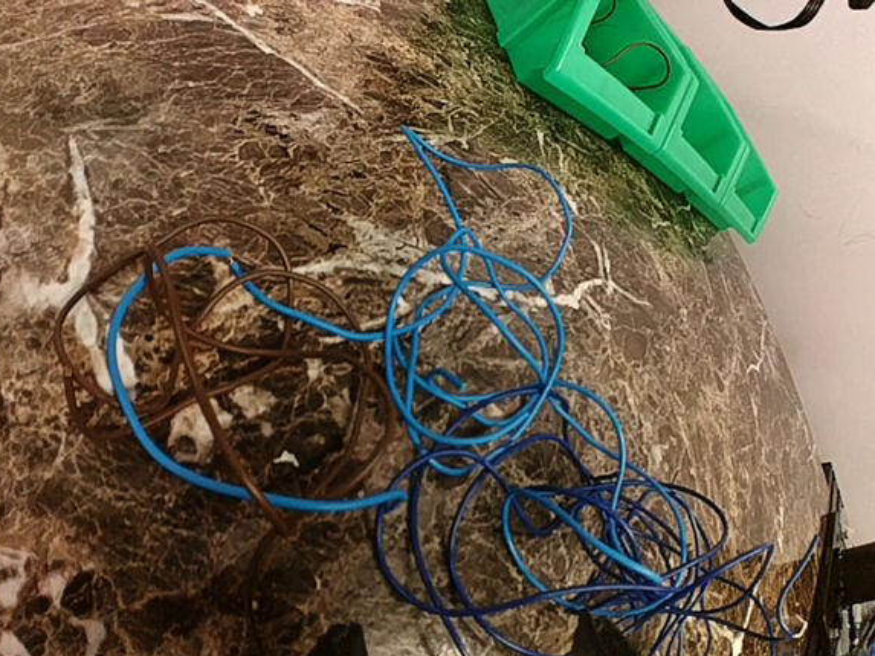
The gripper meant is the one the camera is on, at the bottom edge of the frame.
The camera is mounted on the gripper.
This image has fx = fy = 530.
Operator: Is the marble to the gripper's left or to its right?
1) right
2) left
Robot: 2
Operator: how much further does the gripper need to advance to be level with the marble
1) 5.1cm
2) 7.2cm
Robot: 2
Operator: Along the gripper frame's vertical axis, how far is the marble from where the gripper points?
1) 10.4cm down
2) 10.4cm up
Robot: 2
